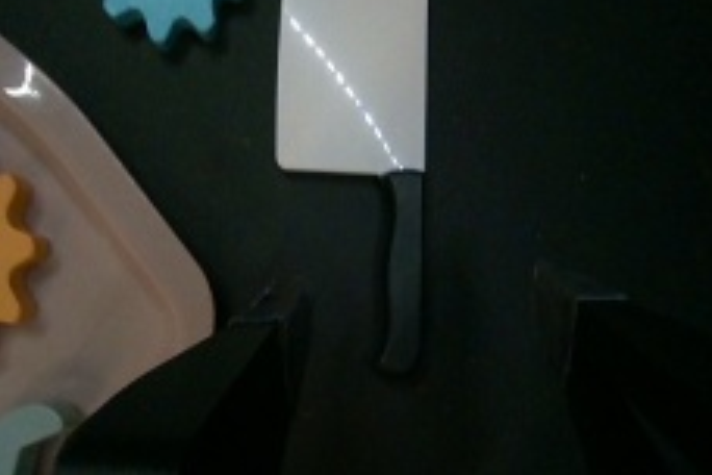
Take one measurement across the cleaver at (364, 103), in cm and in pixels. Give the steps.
Physical size ≈ 5.6 cm
Edges: (280, 101), (423, 105)
Size in the image = √((423 − 280)² + (105 − 101)²) = 143 px
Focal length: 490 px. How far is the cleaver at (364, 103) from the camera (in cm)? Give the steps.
Depth = focal length × physical size ÷ size in the image = 490 × 5.6 ÷ 143 = 19.2 cm
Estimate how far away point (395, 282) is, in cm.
18.5
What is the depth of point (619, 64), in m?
0.207
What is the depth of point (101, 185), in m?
0.170
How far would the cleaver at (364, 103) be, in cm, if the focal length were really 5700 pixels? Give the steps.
Depth = focal length × physical size ÷ size in the image = 5700 × 5.6 ÷ 143 = 223.2 cm
